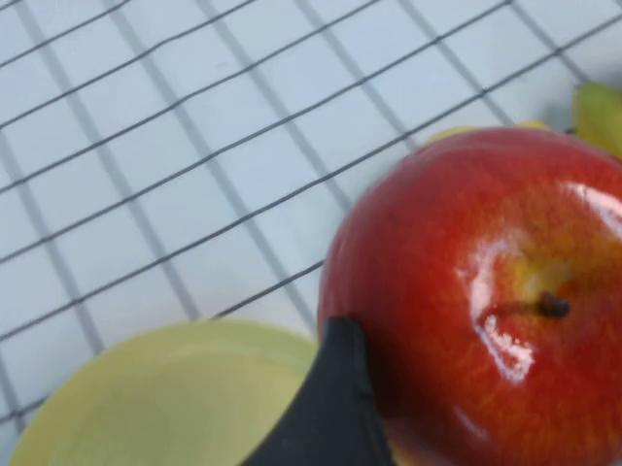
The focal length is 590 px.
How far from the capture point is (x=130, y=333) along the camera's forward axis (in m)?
0.284

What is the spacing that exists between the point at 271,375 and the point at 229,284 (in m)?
0.050

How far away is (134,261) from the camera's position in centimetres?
29.6

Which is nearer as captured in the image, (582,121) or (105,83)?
(582,121)

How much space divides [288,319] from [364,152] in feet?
0.309

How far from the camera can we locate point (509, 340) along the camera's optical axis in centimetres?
8.9

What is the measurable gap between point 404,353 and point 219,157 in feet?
0.769

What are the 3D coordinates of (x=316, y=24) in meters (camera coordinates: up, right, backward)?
(0.121, 0.005, -0.329)

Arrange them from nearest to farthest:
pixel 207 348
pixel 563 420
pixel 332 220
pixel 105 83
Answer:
pixel 563 420 → pixel 207 348 → pixel 332 220 → pixel 105 83

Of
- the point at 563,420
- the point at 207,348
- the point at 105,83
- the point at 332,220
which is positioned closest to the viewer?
the point at 563,420

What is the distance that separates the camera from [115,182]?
31.2 centimetres

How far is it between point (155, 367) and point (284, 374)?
0.059 meters

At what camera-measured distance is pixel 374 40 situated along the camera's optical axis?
322 mm

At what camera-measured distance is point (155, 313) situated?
285mm

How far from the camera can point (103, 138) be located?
0.322 m

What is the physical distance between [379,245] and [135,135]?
0.828 ft

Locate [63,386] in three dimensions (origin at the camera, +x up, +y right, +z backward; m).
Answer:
(-0.063, -0.105, -0.256)

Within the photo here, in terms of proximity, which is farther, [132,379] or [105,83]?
[105,83]

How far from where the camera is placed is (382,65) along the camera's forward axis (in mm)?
316

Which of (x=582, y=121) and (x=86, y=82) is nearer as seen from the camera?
(x=582, y=121)

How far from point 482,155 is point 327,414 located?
5.0 centimetres

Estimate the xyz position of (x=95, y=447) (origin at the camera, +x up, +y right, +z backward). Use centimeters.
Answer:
(-9.2, -9.4, -26.4)

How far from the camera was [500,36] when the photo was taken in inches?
12.35
